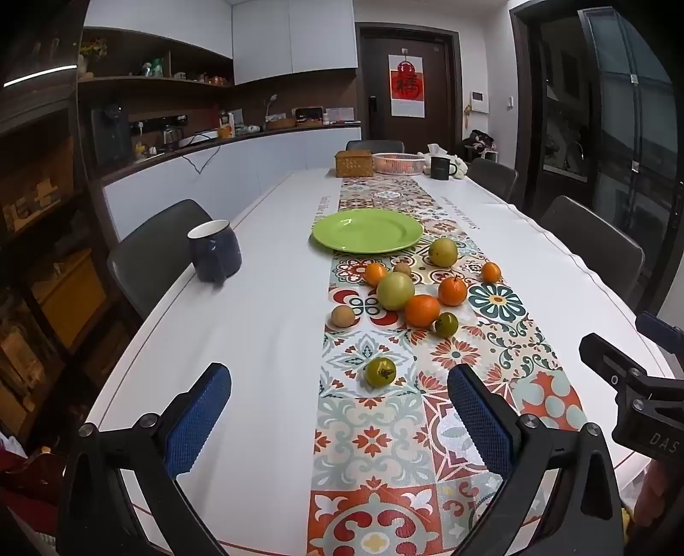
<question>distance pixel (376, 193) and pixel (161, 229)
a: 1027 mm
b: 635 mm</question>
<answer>b: 635 mm</answer>
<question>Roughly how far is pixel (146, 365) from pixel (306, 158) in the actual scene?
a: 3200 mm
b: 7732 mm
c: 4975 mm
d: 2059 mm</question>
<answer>d: 2059 mm</answer>
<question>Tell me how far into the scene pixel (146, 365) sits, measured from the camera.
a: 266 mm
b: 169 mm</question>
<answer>a: 266 mm</answer>
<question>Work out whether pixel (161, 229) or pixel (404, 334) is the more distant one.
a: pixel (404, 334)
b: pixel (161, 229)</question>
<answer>b: pixel (161, 229)</answer>
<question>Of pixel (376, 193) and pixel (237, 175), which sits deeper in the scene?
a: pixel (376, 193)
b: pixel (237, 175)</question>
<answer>b: pixel (237, 175)</answer>
